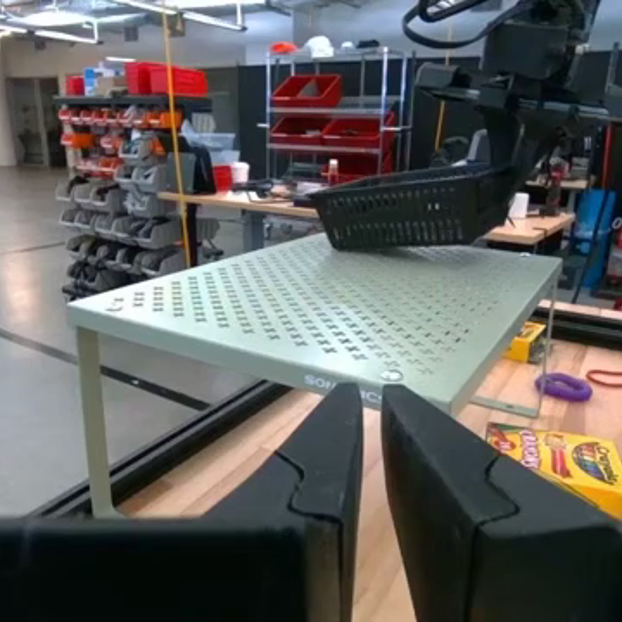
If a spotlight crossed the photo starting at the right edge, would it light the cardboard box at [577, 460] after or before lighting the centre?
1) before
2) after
1
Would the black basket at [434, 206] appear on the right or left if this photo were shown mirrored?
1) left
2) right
1
